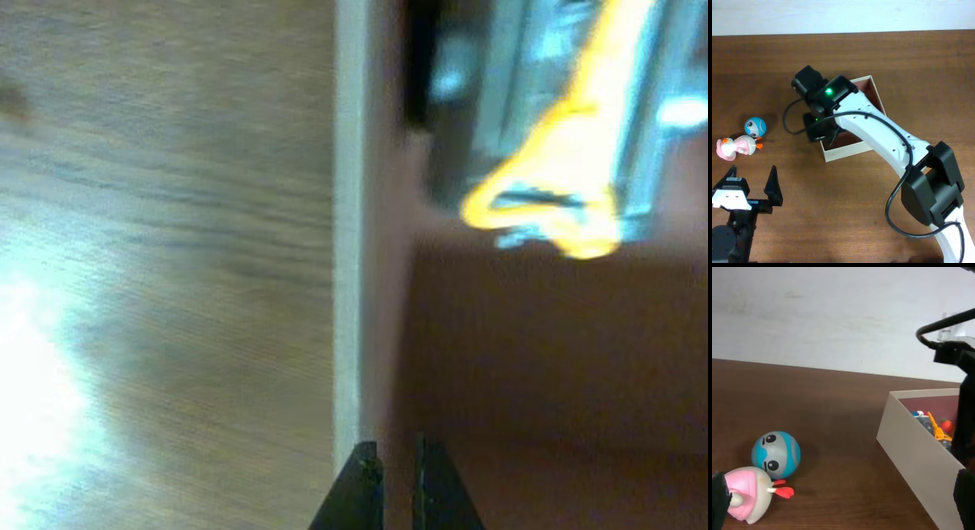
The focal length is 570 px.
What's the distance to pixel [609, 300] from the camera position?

17.1 cm

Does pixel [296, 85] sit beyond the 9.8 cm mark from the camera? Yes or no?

Yes

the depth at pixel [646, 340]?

17.4 cm

